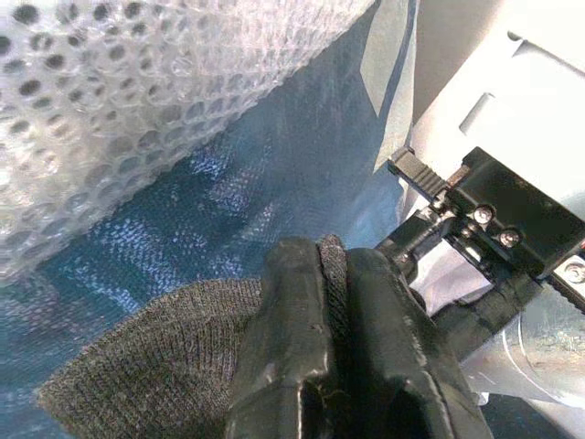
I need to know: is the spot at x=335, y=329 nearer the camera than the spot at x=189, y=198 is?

Yes

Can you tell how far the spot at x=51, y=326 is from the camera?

146 mm

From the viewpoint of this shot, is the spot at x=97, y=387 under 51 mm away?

No

